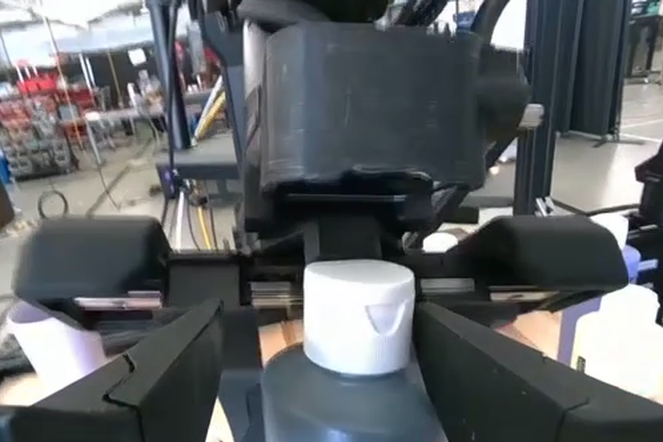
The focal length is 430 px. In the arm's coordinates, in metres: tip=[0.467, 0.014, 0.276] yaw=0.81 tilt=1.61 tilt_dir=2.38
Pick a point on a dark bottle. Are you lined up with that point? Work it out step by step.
Dark bottle: at (350, 413)
Where the gripper would land, going straight down: (320, 318)
Gap right in the image: about 0.003 m
Gap up in the image: about -0.021 m
Image right, in the arm's axes = (cos(yaw), sin(yaw)) = (cos(0.81), sin(0.81)) = (0.689, 0.724)
Image up, in the arm's axes = (-sin(yaw), cos(yaw)) = (-0.724, 0.689)
Move = gap right * image right + gap up * image up = 0.003 * (0.689, 0.724) + (-0.021) * (-0.724, 0.689) = (0.017, -0.012) m
Goal = tip + move = (0.467, 0.014) + (0.017, -0.012) = (0.484, 0.002) m
Distance to move = sqrt(0.017^2 + (-0.012)^2) = 0.021 m
Lined up (within 0.02 m)? 0.021 >= 0.02, so no
